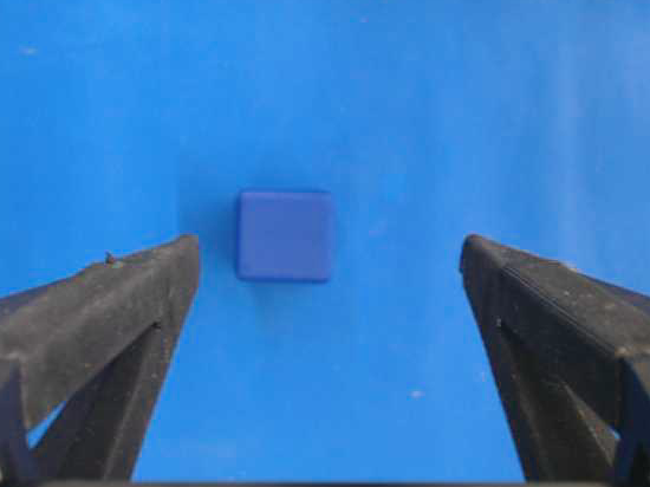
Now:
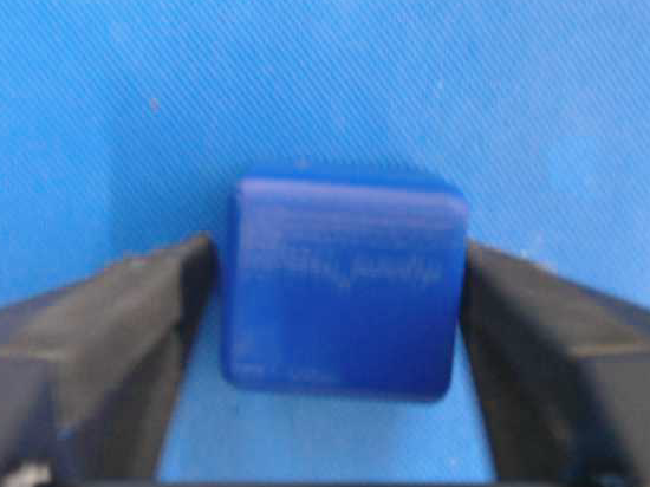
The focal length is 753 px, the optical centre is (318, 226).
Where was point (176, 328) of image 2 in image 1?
on the gripper
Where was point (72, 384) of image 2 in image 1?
on the gripper
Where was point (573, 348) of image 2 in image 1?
on the gripper
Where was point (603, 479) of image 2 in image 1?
on the gripper
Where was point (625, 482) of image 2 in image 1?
on the gripper
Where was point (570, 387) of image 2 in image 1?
on the gripper
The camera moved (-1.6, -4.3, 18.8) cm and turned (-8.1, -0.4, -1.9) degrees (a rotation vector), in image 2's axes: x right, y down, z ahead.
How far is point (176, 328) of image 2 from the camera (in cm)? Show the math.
Match in image 1: it moves with the camera, so can't triangulate
Depth ≈ 14.4 cm
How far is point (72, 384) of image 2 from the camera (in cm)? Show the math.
Match in image 1: it moves with the camera, so can't triangulate
Depth ≈ 9.8 cm
